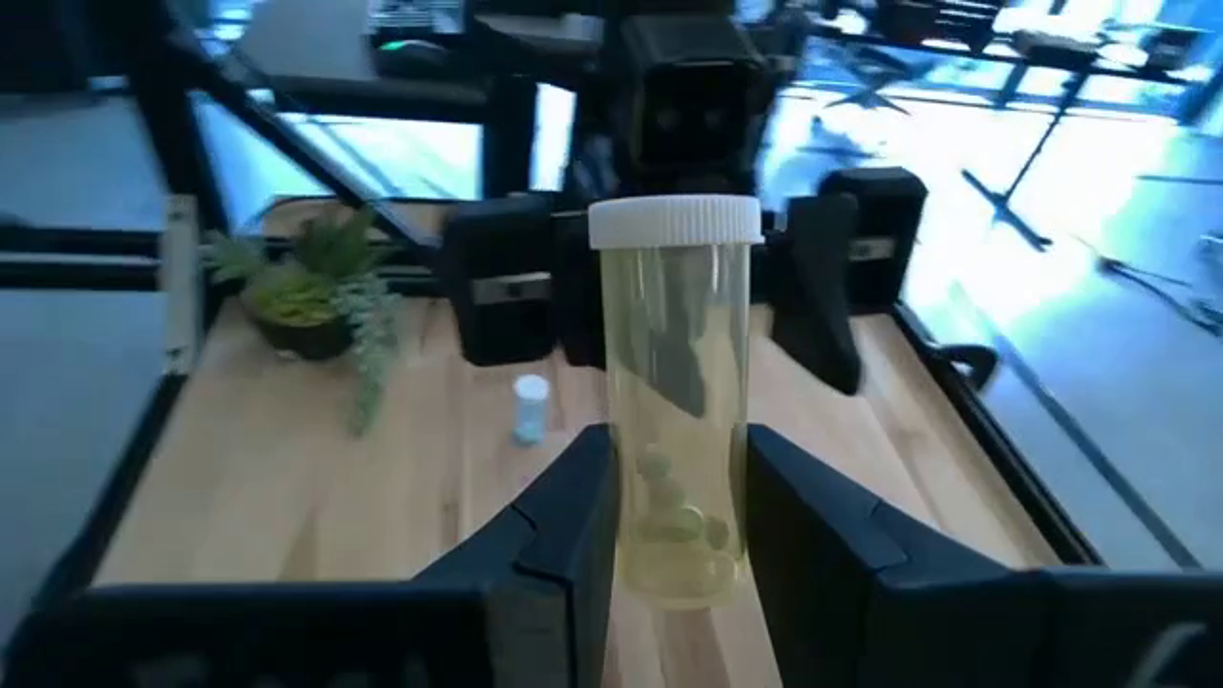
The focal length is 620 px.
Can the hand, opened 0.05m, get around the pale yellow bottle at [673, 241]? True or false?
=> True
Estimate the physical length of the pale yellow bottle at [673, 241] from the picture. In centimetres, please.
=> About 6.6cm
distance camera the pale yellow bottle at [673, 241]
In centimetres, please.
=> About 9.1cm
